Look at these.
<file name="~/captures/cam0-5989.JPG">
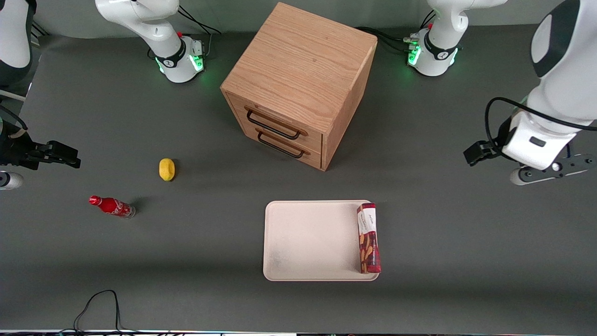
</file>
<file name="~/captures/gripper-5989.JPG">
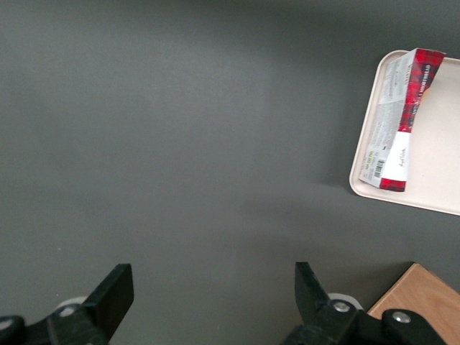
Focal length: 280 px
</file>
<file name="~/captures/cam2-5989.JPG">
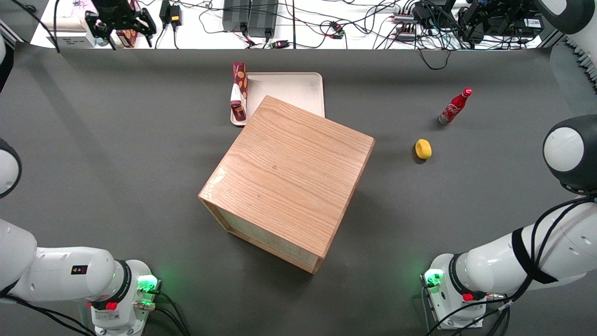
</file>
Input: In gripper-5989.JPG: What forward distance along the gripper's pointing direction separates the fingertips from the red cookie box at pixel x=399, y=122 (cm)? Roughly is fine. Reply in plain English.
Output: 26 centimeters more.
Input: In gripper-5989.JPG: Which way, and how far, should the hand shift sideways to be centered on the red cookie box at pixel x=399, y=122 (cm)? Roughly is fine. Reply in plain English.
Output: Roughly 26 centimeters to the right.
